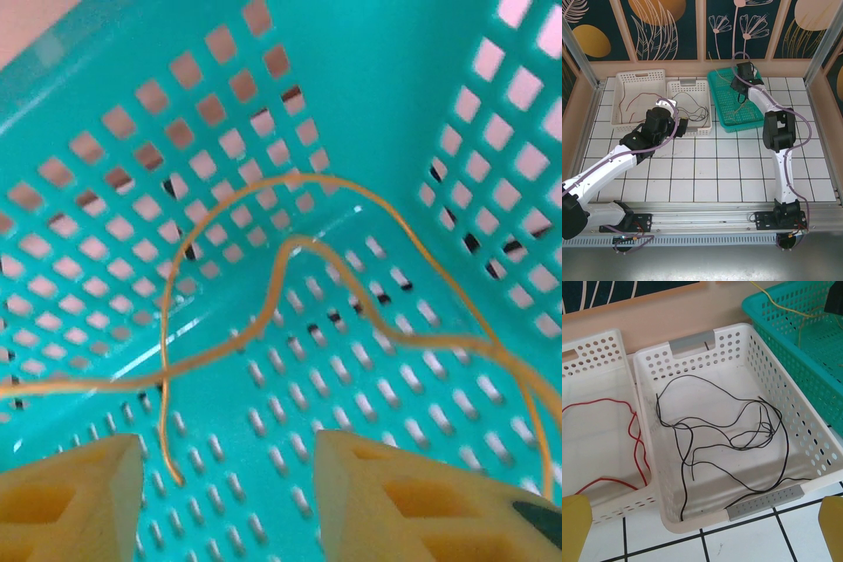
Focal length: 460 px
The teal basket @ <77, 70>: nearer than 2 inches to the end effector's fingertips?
No
